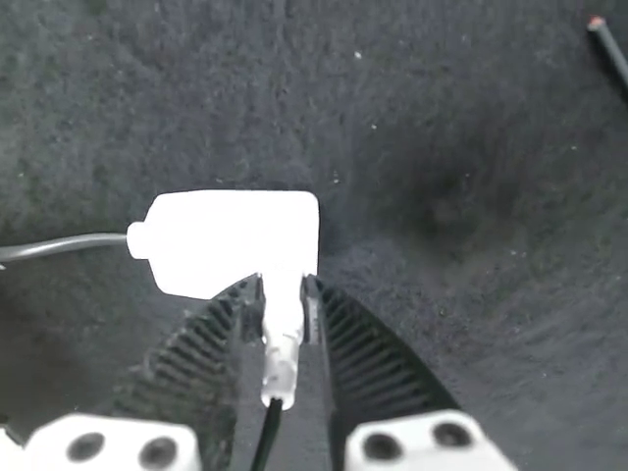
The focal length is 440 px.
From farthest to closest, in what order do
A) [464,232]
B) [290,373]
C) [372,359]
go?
1. [464,232]
2. [290,373]
3. [372,359]

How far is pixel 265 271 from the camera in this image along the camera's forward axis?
0.13m

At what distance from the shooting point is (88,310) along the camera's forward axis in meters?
0.17

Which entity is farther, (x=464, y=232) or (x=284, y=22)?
(x=464, y=232)

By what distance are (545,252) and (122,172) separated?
5.25 inches

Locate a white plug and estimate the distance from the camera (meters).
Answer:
(235,240), 0.136 meters

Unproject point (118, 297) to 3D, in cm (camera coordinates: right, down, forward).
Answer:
(-6.9, 2.5, 16.2)

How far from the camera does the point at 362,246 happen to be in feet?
0.48

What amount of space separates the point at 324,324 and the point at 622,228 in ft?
0.32

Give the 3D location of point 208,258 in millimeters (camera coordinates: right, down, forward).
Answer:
(-31, 9, 138)

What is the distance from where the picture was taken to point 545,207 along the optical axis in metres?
0.13

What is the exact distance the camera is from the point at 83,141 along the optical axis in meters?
0.13

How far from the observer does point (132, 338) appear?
175mm

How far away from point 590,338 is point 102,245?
0.18 m

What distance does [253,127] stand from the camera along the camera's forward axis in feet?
0.40

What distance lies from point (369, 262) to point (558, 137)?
0.07 meters

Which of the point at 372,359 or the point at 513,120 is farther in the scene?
the point at 513,120

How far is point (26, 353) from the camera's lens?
0.598ft
